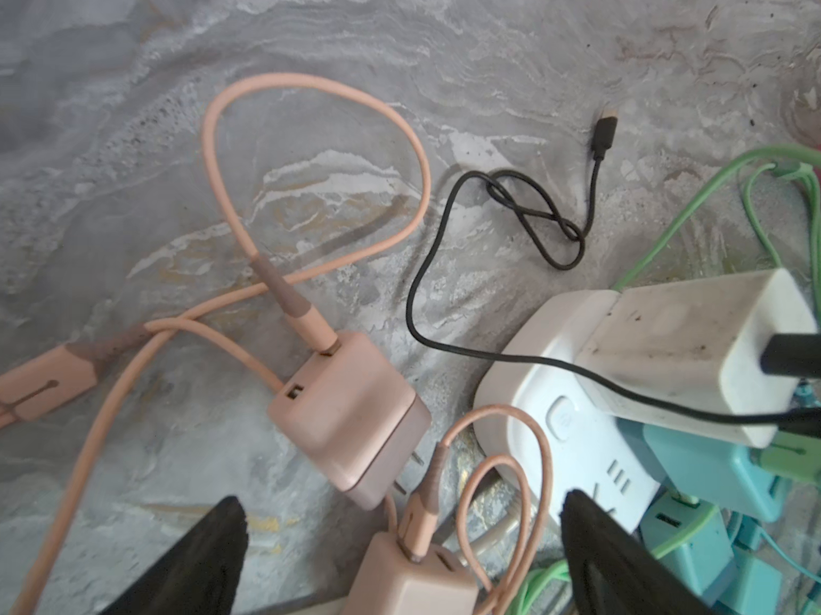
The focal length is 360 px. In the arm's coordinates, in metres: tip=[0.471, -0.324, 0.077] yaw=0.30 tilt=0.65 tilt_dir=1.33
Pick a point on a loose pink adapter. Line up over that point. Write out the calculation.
Loose pink adapter: pixel (344, 416)
Where the gripper would land: (368, 471)
Gap right in the picture: about -0.008 m
Gap up in the picture: about 0.017 m
Picture right, in the arm's axes = (cos(yaw), sin(yaw)) = (cos(0.30), sin(0.30)) = (0.955, 0.296)
Picture up, in the arm's axes = (-sin(yaw), cos(yaw)) = (-0.296, 0.955)
Move = gap right * picture right + gap up * picture up = -0.008 * (0.955, 0.296) + 0.017 * (-0.296, 0.955) = (-0.013, 0.014) m
Target = tip + move = (0.471, -0.324) + (-0.013, 0.014) = (0.458, -0.310) m
Length of the move = sqrt((-0.013)^2 + 0.014^2) = 0.019 m
Lined up to begin with (within 0.02 m)? 0.019 < 0.02, so yes
